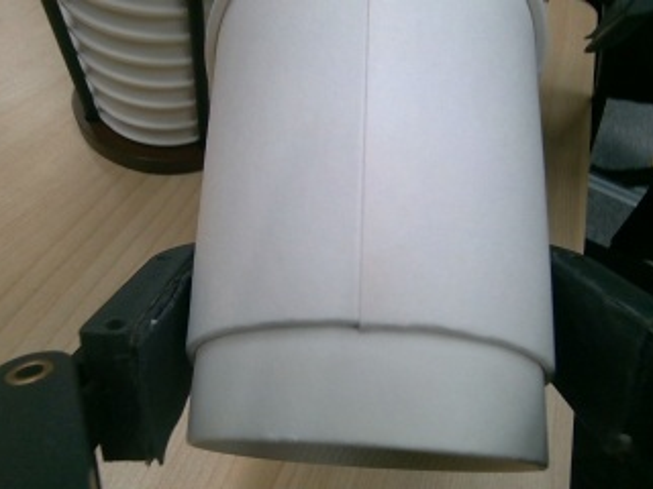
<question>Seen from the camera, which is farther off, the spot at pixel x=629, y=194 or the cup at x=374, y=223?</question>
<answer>Farther: the spot at pixel x=629, y=194</answer>
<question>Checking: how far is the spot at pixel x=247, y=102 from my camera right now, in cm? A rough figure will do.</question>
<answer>The camera is 8cm from the spot at pixel x=247, y=102.</answer>
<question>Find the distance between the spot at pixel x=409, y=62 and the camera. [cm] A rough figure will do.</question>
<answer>Its depth is about 7cm.</answer>
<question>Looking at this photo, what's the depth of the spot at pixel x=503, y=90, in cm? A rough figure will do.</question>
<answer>Around 8cm.</answer>
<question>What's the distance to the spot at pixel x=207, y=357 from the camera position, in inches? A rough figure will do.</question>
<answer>3in or so.</answer>
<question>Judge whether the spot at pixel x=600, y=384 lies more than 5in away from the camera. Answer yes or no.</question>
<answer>No.</answer>
